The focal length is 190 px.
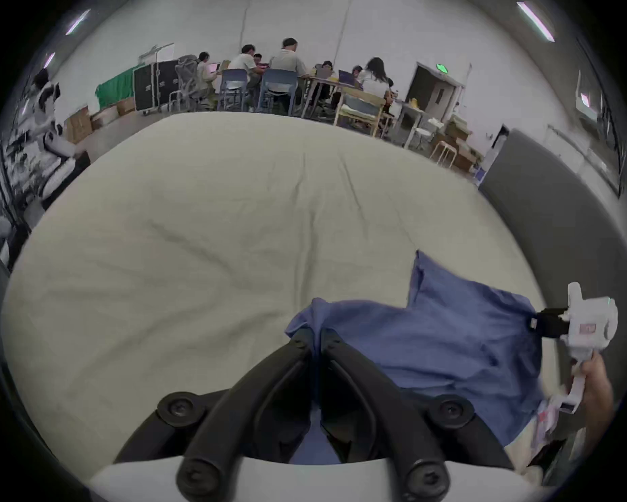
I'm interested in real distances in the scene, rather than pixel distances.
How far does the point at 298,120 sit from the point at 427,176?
67.6 cm

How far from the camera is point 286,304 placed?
246 millimetres

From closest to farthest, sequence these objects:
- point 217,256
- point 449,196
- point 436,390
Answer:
point 436,390, point 217,256, point 449,196

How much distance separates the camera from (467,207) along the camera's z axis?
61.4 cm

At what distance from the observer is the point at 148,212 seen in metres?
0.288

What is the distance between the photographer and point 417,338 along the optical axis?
208mm

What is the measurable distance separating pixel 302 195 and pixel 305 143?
12.78 inches

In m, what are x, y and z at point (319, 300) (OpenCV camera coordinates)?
(0.009, 0.067, 0.259)

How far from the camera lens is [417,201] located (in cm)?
50.6

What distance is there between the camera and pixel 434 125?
2.771m

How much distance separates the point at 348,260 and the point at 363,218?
0.414 feet

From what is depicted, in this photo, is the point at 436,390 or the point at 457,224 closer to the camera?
the point at 436,390

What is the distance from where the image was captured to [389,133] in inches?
125.30

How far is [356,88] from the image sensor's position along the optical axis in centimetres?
190.3

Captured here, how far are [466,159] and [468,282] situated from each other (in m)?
5.293

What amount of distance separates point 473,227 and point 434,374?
595 mm

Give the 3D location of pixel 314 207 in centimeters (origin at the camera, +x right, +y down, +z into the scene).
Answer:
(0.2, -8.8, 38.1)

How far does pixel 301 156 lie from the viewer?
1.730 feet

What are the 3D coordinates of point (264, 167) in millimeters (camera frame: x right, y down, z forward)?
(-125, -213, 449)

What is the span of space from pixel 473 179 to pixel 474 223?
4686 mm

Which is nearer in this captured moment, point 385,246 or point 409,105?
point 385,246

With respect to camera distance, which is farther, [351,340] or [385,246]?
[385,246]

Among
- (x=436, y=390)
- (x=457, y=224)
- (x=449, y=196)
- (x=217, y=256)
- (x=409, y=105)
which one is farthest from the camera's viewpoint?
(x=409, y=105)
